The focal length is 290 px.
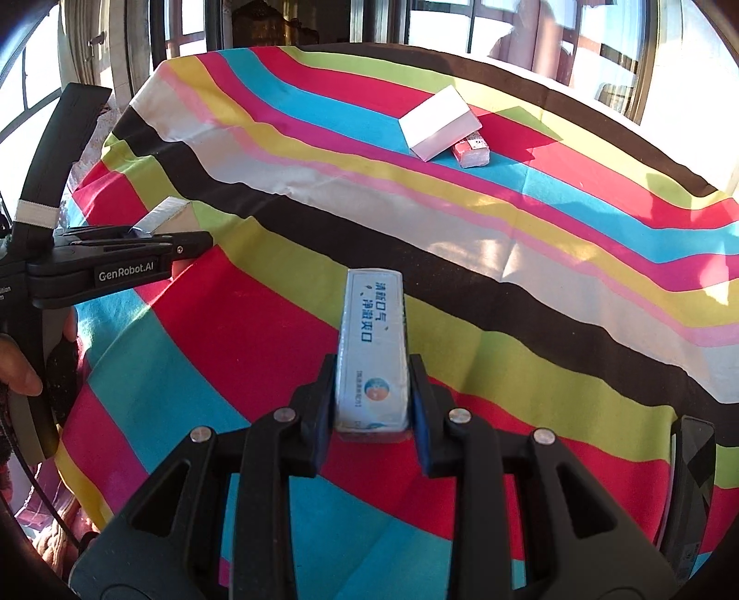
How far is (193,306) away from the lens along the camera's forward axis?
14.9 centimetres

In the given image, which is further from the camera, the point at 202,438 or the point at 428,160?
the point at 428,160

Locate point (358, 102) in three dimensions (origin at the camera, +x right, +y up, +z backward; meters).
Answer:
(-0.022, 0.280, -0.362)

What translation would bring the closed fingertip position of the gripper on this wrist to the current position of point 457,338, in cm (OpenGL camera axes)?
(4.4, 1.0, -1.9)

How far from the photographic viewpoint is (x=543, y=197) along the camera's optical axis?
276 mm

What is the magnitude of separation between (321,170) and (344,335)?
0.232 m

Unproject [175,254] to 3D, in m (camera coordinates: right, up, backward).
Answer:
(-0.123, 0.022, -0.145)

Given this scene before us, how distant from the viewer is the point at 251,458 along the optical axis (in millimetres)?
56

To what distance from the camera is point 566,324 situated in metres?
0.156

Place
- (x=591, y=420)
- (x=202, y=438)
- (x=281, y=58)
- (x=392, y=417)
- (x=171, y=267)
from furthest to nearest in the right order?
(x=281, y=58), (x=171, y=267), (x=591, y=420), (x=392, y=417), (x=202, y=438)

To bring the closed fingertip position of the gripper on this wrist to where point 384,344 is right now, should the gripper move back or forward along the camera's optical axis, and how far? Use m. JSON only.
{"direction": "back", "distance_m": 0.025}

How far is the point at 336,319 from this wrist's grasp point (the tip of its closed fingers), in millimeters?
38

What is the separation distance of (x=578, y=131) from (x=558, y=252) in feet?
0.782

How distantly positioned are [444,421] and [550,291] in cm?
15.2

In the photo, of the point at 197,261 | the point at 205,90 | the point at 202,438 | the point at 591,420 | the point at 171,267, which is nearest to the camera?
the point at 202,438

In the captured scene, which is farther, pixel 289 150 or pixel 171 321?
pixel 289 150

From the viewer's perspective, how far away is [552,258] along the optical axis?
0.202m

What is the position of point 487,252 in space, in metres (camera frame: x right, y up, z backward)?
(0.086, 0.027, -0.200)

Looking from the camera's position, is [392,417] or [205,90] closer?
[392,417]

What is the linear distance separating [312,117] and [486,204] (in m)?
0.282

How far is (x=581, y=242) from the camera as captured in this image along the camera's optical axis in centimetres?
22.5

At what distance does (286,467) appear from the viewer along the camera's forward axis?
2.43 inches

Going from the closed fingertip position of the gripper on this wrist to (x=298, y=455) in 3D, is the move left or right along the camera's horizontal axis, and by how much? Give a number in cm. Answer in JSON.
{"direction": "left", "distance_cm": 2.1}

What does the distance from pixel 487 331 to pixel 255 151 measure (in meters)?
0.338

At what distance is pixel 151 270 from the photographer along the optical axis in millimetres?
120

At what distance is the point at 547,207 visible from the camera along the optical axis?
0.868 feet

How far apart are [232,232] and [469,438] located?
0.679ft
